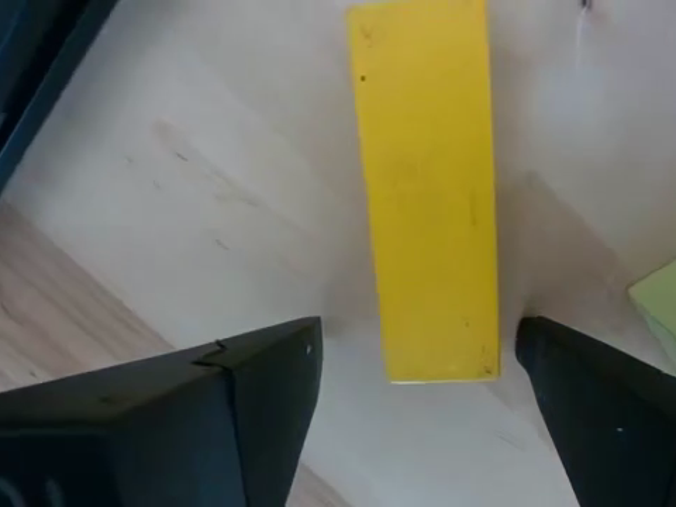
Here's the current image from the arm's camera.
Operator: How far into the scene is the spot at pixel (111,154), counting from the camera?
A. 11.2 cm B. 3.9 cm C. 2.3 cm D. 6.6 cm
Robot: A.
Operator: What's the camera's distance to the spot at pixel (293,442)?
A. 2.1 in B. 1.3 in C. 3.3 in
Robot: C.
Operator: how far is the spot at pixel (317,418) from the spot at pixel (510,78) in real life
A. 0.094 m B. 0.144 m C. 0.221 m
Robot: A.
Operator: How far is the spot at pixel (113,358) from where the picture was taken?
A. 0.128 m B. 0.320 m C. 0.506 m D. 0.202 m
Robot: A.
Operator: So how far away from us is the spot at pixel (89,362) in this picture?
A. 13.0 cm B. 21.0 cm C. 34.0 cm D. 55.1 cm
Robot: A.
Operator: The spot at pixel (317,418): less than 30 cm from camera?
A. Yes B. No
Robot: A.
